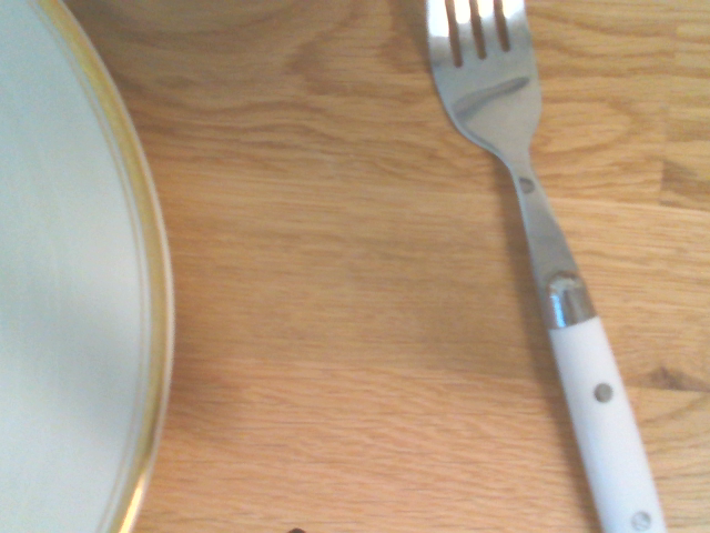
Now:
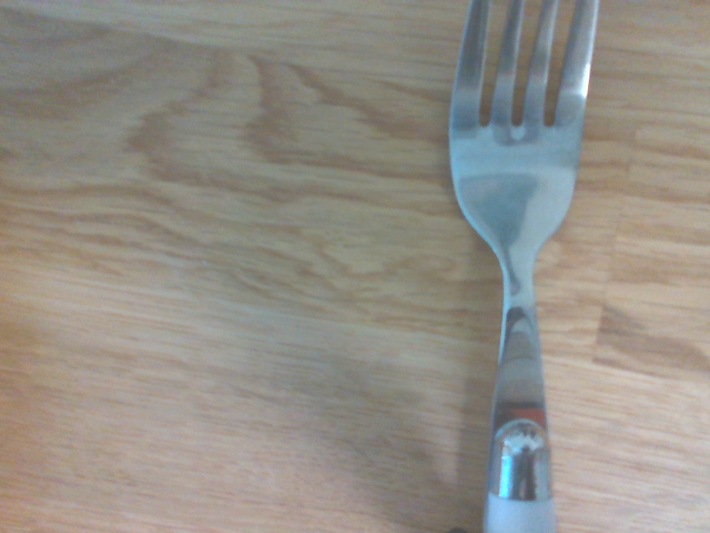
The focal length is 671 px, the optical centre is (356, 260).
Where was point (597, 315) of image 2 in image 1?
[660, 169]
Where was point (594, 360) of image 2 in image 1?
[660, 203]
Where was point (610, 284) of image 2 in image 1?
[668, 145]
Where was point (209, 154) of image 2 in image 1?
[348, 70]
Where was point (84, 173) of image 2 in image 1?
[253, 93]
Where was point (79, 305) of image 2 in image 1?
[255, 197]
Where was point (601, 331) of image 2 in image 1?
[664, 180]
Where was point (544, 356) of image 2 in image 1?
[621, 206]
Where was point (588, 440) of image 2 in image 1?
[662, 269]
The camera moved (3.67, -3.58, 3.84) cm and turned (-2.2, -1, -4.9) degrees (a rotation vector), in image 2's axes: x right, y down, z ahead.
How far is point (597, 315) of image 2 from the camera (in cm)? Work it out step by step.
Same point in image 1: (660, 169)
Lens distortion: small
With the camera's turn undone = (660, 169) rotated by (2.2, 1, 4.9) degrees = (684, 169)
Disparity in y = 169 − 315 = -146 px
Pixels from centre = 169 − 260 = -91 px
Depth = (focal length × move down − pixels from centre × move ahead) ÷ disparity = (671 × (-3.58) − (-91) × 3.84) ÷ (-146) = (-2402.18 − (-349.44)) ÷ (-146) = -2052.74 ÷ (-146) = 14.1 cm
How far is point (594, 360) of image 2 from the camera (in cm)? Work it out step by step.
Same point in image 1: (660, 203)
Lens distortion: small
With the camera's turn undone = (660, 203) rotated by (2.2, 1, 4.9) degrees = (680, 203)
Disparity in y = 203 − 360 = -157 px
Pixels from centre = 203 − 260 = -57 px
Depth = (focal length × move down − pixels from centre × move ahead) ÷ disparity = (671 × (-3.58) − (-57) × 3.84) ÷ (-157) = (-2402.18 − (-218.88)) ÷ (-157) = -2183.3 ÷ (-157) = 13.9 cm
